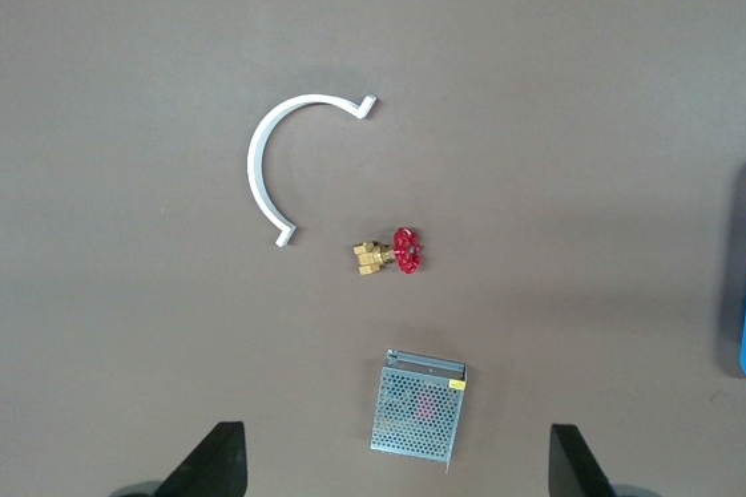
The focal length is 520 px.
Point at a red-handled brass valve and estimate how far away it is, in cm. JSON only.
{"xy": [374, 255], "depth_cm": 58.7}
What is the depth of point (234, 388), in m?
0.659
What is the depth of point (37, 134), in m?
0.604
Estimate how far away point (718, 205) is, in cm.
57.7
